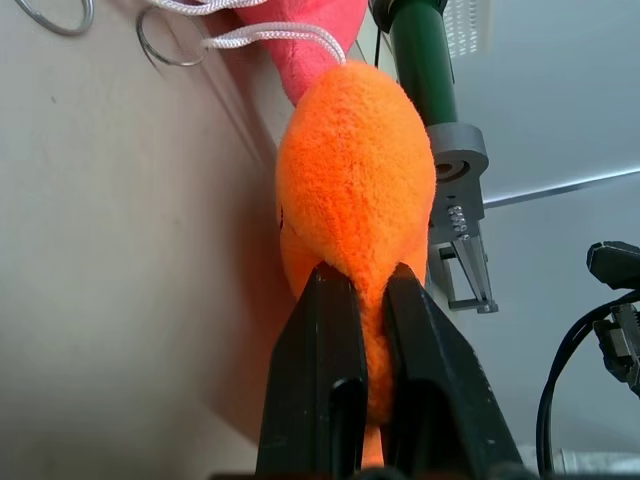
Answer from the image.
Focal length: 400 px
What is the distance between the camera and pixel (294, 213)? A rough figure will do.
I'd say 9 cm.
Give me the direct distance from pixel (105, 48) to pixel (47, 297). A rough figure will do.
It's about 6 cm.
Give me the depth of pixel (47, 297). A rough figure will do.
That's 6 cm.
Pixel (95, 193) or pixel (217, 84): which one is nearer the camera?
I'd say pixel (95, 193).
Give me the direct distance from pixel (217, 84) to pixel (294, 213). A rough figure will do.
Looks like 7 cm.
How far into the scene is pixel (123, 361), counting from the camera? A rough figure will do.
8 cm from the camera.
